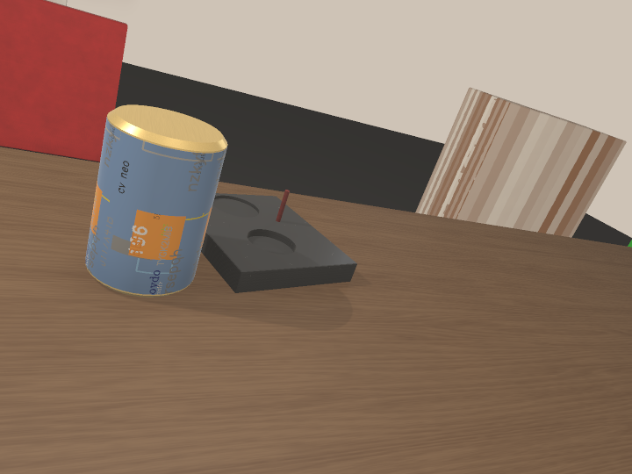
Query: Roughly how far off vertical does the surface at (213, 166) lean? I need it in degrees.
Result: 0 degrees
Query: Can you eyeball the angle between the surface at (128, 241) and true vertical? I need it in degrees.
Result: 0 degrees
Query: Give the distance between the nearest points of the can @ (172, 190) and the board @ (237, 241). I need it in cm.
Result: 2 cm
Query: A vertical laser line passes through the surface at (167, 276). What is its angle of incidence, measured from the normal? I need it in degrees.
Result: 90 degrees
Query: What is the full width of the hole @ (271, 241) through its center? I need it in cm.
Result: 4 cm
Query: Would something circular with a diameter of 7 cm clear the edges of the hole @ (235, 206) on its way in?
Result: no
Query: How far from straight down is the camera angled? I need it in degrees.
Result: 68 degrees
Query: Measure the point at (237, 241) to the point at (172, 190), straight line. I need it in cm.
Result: 11 cm
